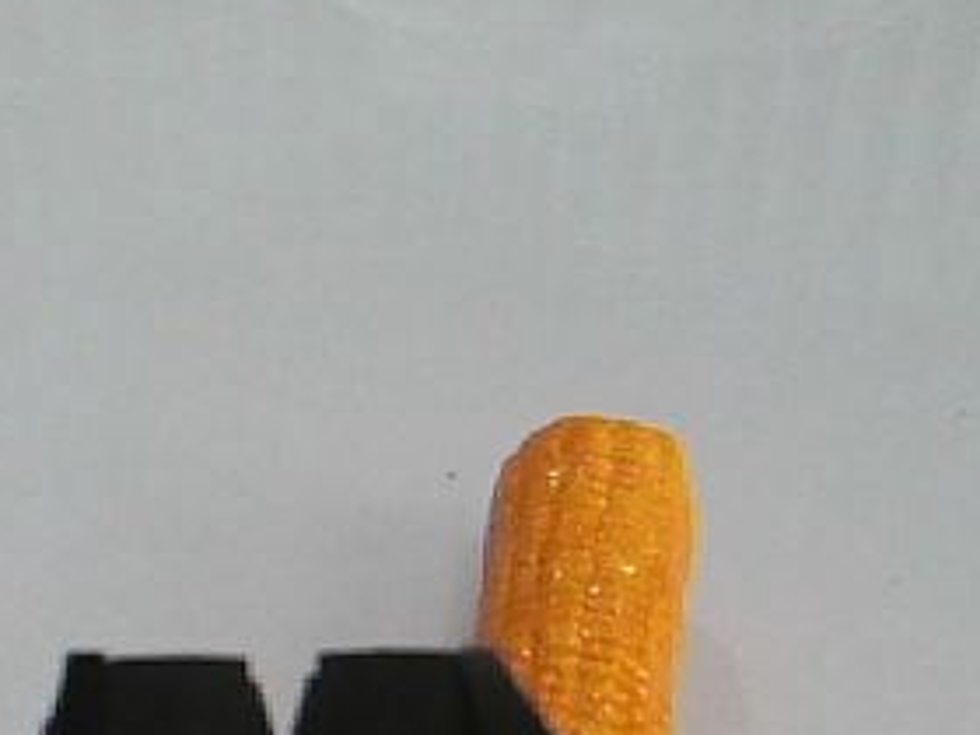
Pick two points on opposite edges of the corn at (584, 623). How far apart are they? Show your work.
Physical size: about 3.9 cm
Opposite edges: (480, 614), (679, 633)
Size in the image = sqrt((679 - 480)^2 + (633 - 614)^2) = 200 px
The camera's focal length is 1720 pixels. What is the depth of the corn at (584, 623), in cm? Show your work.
Distance = focal length * physical size / size in the image = 1720 * 3.9 / 200 = 33.5 cm
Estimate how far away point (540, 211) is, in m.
0.581
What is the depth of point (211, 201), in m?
0.590
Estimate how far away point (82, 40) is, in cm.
73.7
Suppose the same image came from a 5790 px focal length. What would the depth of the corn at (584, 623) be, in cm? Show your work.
Distance = focal length * physical size / size in the image = 5790 * 3.9 / 200 = 112.9 cm
